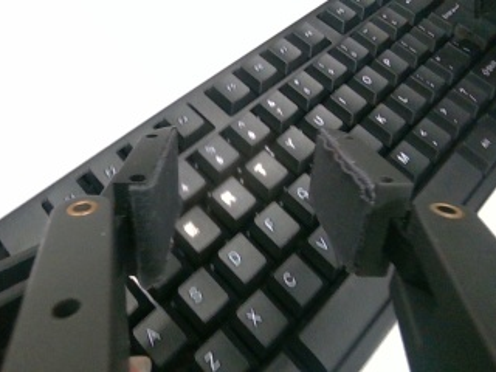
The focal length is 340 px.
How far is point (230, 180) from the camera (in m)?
0.14
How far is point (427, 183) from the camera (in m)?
0.15
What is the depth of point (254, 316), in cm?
11.4
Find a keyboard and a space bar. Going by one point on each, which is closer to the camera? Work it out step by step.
Keyboard: pixel (366, 72), depth ≈ 16.6 cm
Space bar: pixel (335, 327), depth ≈ 11.5 cm
Depths: 11.5 < 16.6
Closer: space bar
